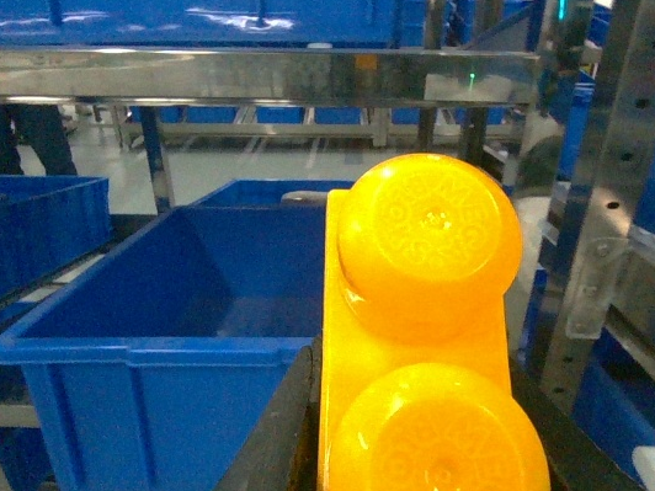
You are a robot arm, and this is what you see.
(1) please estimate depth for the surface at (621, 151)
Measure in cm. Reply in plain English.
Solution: Roughly 45 cm from the viewpoint.
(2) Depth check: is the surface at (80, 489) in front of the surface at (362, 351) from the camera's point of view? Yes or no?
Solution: no
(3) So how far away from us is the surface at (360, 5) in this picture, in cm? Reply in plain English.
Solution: It's 46 cm away.
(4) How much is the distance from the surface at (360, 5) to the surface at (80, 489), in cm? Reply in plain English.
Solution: Around 54 cm, point to point.
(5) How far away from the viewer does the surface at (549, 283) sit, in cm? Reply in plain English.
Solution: Roughly 55 cm.
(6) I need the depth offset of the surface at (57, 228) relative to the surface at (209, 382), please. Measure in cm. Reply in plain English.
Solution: The surface at (57, 228) is farther by 70 cm.
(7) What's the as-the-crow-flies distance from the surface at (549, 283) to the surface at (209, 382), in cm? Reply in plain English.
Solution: Estimated: 39 cm.
